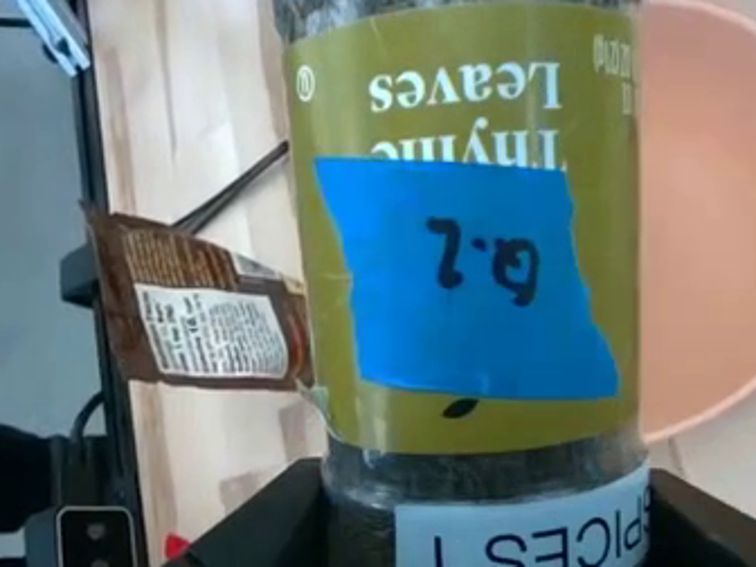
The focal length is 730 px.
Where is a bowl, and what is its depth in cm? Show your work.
Position in the image: (743, 142)
Edge pixels: (744, 18), (747, 394)
Size in pixels = √((747 − 744)² + (394 − 18)²) = 376 px
True size ≈ 11.4 cm
Depth = focal length × true size ÷ size in pixels = 730 × 11.4 ÷ 376 = 22.1 cm
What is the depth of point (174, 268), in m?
0.291
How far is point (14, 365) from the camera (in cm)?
175.0
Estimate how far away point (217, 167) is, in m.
0.410
